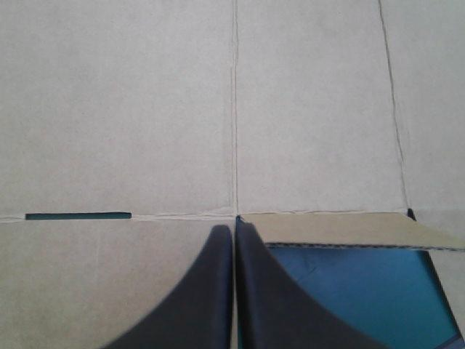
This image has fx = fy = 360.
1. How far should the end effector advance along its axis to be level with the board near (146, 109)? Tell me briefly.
About 137 millimetres, forward only.
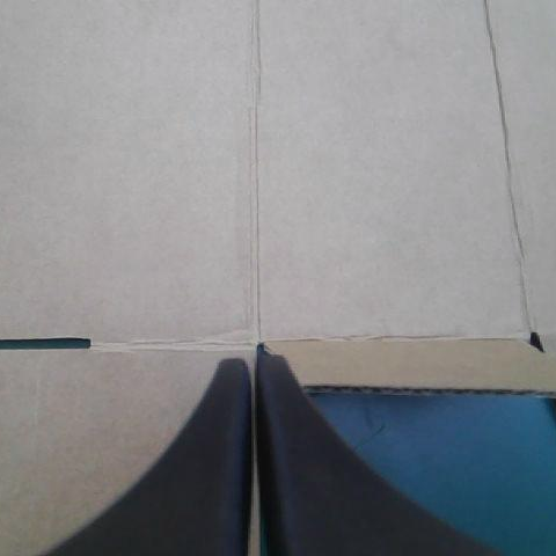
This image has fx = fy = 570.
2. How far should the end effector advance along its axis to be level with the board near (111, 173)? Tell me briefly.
About 137 millimetres, forward only.
